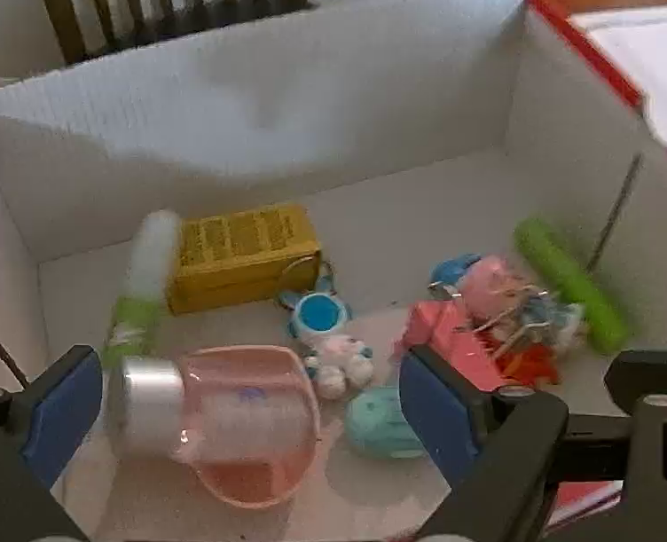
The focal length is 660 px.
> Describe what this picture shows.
A gripper with dark blue pads is over an open white box holding small items, including a yellow carton, a clear pinkish container, a keychain figure and green tube-shaped objects.
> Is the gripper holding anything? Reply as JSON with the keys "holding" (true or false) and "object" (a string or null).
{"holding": false, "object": null}
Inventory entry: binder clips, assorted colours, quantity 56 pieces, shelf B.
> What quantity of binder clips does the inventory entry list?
The entry lists 56 pieces.
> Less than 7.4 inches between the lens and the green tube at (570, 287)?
no
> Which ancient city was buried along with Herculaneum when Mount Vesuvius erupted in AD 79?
Pompeii was buried in that eruption.
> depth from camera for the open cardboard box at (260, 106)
12 inches
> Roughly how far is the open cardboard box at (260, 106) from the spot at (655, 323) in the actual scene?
8 inches
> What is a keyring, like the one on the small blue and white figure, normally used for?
It is normally used to hold keys together or to attach a charm to them.
